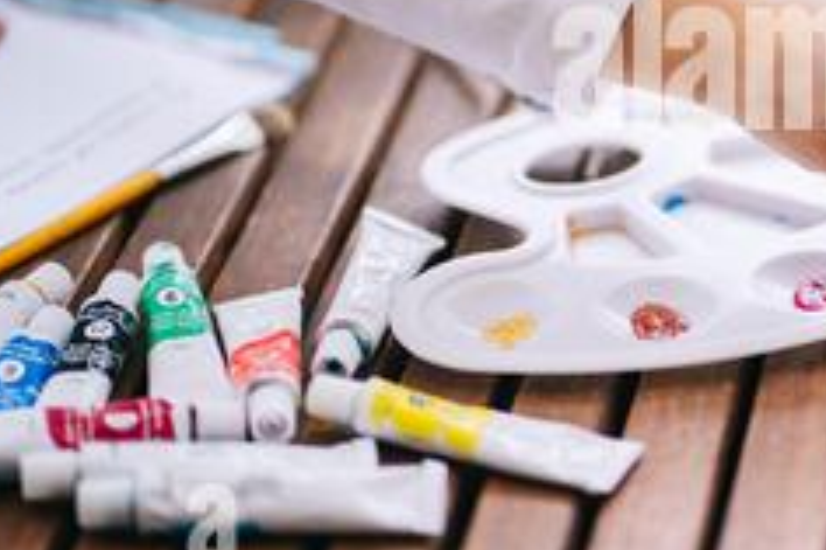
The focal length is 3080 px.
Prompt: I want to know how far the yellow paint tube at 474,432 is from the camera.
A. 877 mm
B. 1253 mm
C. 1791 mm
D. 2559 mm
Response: A

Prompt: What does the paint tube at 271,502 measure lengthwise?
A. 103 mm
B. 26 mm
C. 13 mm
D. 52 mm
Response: A

